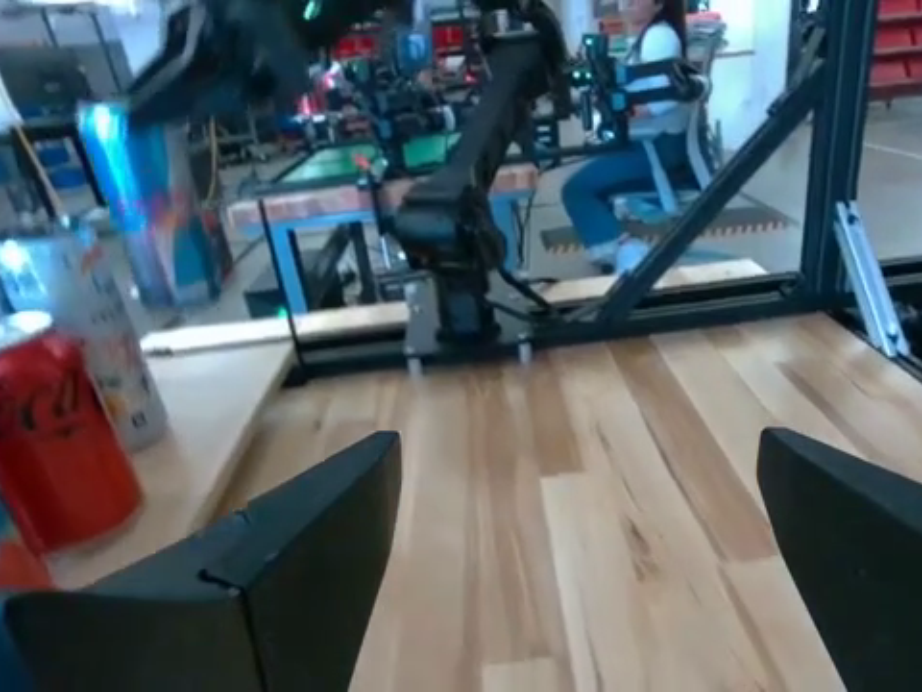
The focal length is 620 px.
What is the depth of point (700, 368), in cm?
55.9
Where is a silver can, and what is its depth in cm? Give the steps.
Position in the image: (52, 268)
Opposite edges: (38, 236), (137, 449)
Size in pixels = √((137 − 38)² + (449 − 236)²) = 235 px
Real size ≈ 15.2 cm
Depth = focal length × real size ÷ size in pixels = 620 × 15.2 ÷ 235 = 40.1 cm
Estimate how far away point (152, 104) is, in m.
0.369
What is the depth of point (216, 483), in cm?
40.0
